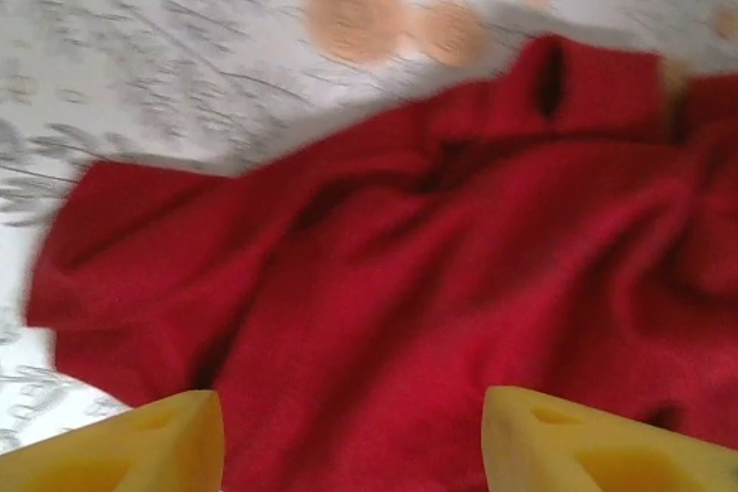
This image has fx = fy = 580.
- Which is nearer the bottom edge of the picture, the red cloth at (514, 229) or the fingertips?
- The fingertips.
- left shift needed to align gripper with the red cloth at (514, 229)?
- No.
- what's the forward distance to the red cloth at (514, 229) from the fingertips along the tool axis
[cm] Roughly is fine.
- Roughly 9 cm.
